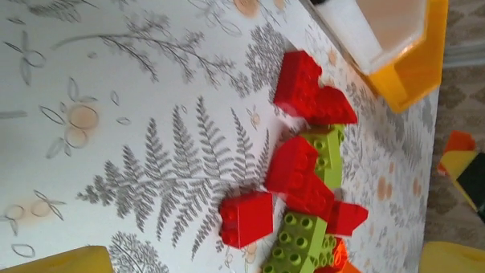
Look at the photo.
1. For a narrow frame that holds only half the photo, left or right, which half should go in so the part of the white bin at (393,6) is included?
right
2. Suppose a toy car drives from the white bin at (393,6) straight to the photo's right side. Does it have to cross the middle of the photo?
no
